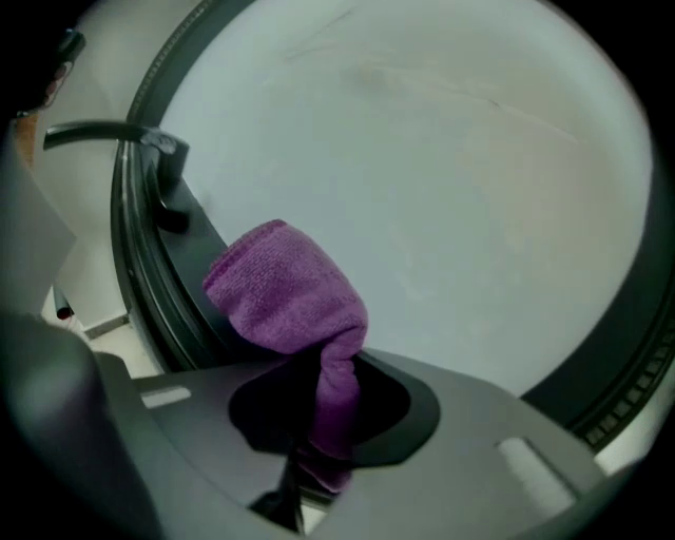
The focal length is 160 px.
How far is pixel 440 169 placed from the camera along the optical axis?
93mm

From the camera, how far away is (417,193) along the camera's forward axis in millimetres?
99

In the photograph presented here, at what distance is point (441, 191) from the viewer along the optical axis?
9.4cm

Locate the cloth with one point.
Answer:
(287, 297)

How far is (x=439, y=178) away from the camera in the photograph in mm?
94

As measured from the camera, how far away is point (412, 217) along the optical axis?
0.102 metres

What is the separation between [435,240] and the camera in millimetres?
99
